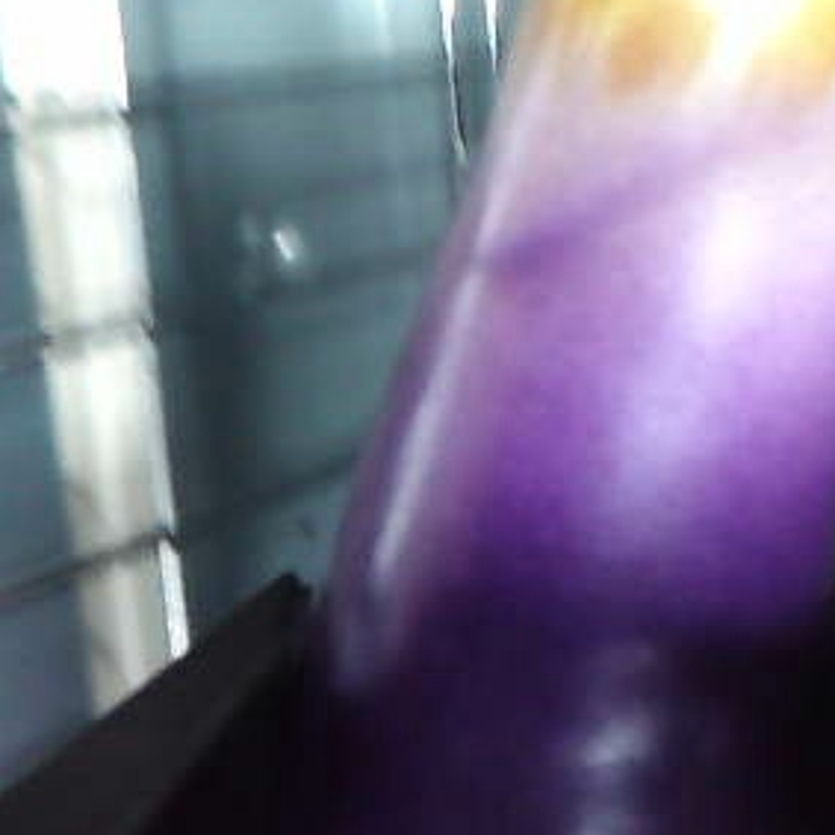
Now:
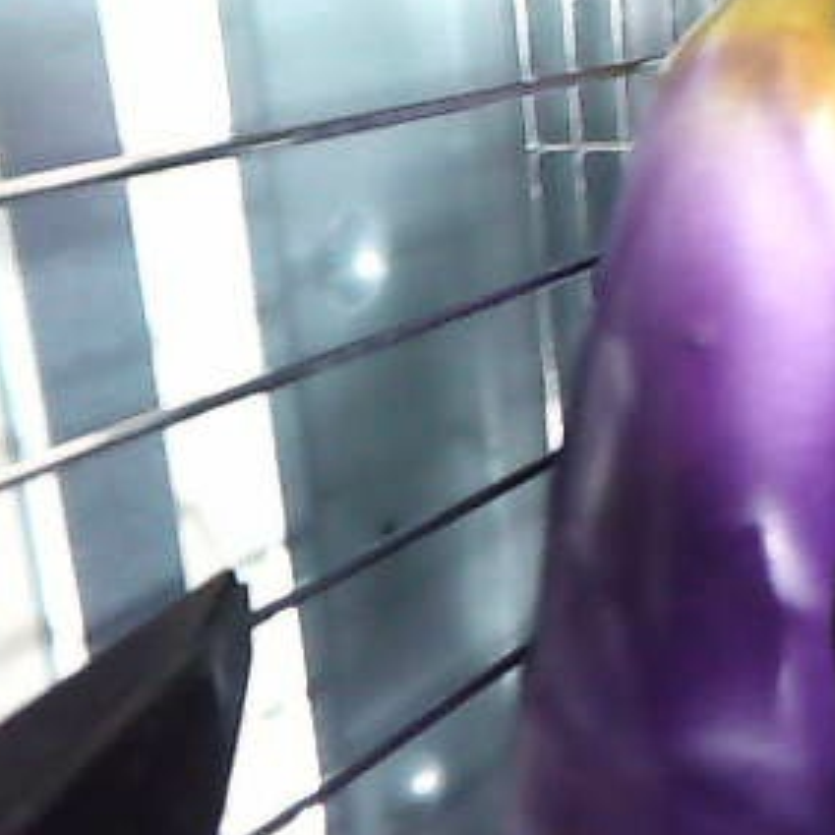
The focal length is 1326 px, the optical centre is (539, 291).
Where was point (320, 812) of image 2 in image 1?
hidden
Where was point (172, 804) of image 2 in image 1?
on the gripper
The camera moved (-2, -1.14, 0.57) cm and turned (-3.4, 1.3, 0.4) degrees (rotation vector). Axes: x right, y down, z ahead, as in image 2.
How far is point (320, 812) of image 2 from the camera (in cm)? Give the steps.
Match in image 1: hidden, so can't triangulate
Estimated depth ≈ 20.9 cm
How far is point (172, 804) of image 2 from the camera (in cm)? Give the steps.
Match in image 1: it moves with the camera, so can't triangulate
Estimated depth ≈ 10.0 cm
